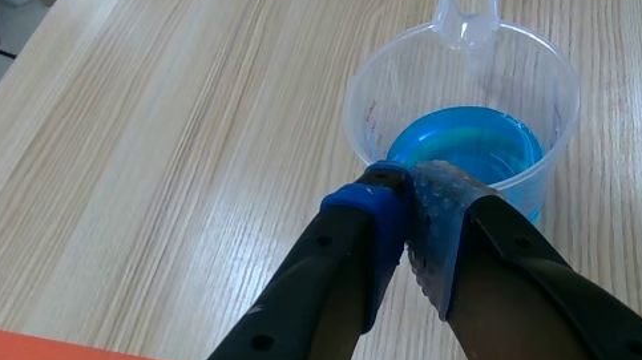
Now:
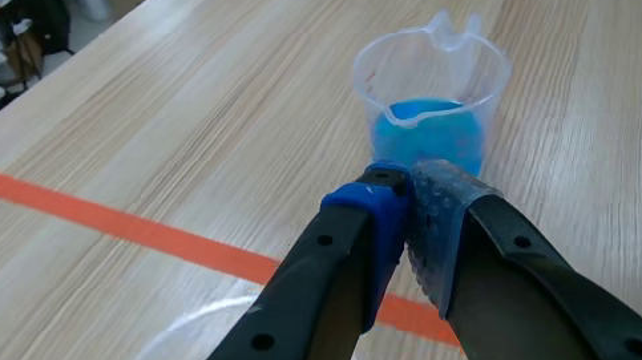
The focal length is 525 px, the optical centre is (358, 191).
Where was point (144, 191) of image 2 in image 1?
[109, 309]
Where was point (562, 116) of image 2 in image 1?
[623, 81]
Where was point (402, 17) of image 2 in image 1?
out of view
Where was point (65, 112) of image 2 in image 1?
out of view
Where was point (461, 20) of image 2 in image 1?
out of view
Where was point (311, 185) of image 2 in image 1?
hidden
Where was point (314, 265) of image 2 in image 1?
on the gripper
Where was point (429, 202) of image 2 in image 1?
on the gripper
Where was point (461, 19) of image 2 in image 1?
out of view
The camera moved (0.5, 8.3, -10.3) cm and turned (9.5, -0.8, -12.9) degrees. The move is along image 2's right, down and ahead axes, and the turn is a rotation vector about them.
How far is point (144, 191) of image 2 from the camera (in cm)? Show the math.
Match in image 1: (109, 309)
Lens distortion: small
Without the rotation = (109, 309) rotated by (-9.5, 0.8, 12.9) degrees = (77, 341)
Shift in y = 341 - 191 = 150 px
Pixels from centre = 341 - 191 = 150 px
Depth = (focal length * move down - pixels from centre * move ahead) / shift = (525 * 8.3 - 150 * (-10.3)) / 150 = (4357.5 - (-1545)) / 150 = 5902.5 / 150 = 39.4 cm
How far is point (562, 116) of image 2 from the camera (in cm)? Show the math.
Match in image 1: (623, 81)
Lens distortion: small
Without the rotation = (623, 81) rotated by (-9.5, 0.8, 12.9) degrees = (637, 230)
Shift in y = 230 - 116 = 114 px
Pixels from centre = 230 - 191 = 39 px
Depth = (focal length * move down - pixels from centre * move ahead) / shift = (525 * 8.3 - 39 * (-10.3)) / 114 = (4357.5 - (-401.7)) / 114 = 4759.2 / 114 = 41.7 cm
